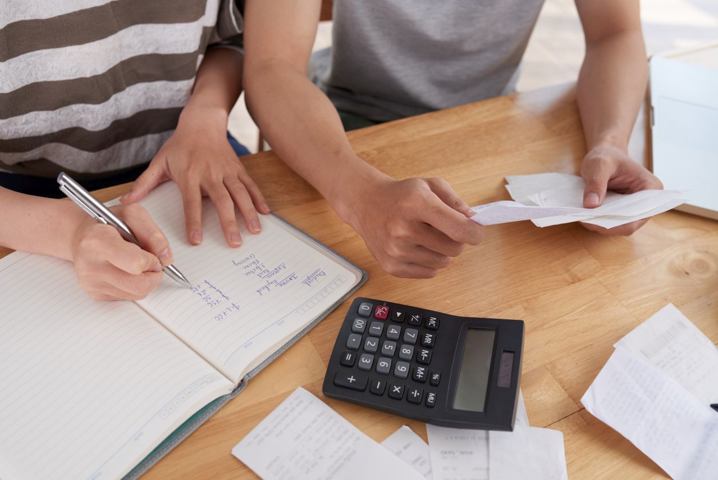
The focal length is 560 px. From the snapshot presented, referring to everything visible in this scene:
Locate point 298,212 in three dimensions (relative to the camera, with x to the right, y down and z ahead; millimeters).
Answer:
(-78, -36, 725)

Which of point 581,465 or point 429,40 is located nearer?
point 581,465

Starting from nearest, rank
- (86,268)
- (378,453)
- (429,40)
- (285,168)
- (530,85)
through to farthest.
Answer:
(378,453)
(86,268)
(285,168)
(429,40)
(530,85)

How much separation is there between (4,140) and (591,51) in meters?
0.91

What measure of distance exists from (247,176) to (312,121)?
117 mm

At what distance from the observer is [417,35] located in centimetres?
102

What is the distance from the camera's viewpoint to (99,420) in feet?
1.55

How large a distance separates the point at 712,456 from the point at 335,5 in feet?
2.89

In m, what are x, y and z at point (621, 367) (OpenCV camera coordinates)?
(0.25, 0.12, 0.54)

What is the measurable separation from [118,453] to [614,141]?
0.72m

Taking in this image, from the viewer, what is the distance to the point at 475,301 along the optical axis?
0.61 m

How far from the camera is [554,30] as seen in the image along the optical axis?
8.83ft

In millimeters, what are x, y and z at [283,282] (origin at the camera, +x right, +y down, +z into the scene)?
(-82, 46, 615)

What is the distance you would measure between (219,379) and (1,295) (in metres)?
0.26

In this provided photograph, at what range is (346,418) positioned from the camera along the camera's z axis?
1.66 feet

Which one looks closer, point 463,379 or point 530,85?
point 463,379

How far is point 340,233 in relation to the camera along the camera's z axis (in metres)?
0.70

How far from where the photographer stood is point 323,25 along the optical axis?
261cm

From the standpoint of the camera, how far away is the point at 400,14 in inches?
38.8

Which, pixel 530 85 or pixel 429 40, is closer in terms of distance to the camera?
pixel 429 40

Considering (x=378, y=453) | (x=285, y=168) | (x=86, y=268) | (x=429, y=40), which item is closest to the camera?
(x=378, y=453)

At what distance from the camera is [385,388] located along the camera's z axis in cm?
51

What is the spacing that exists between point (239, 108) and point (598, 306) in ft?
6.09
